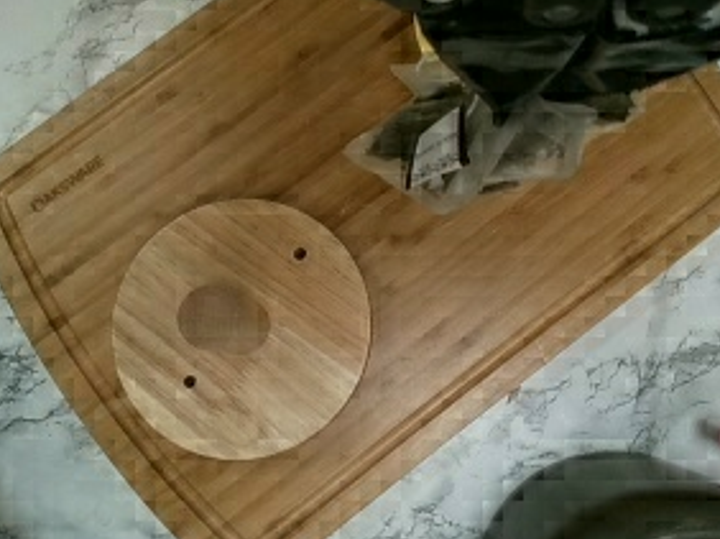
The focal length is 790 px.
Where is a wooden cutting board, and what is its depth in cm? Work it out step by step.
Position in the image: (220, 121)
Edges: (211, 6), (511, 387)
Size in the image = sqrt((511 - 211)^2 + (387 - 6)^2) = 485 px
Real size ≈ 29.5 cm
Depth = focal length * real size / size in the image = 790 * 29.5 / 485 = 48.1 cm
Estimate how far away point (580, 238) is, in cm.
46.0
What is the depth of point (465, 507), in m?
0.454
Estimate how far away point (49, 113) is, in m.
0.503
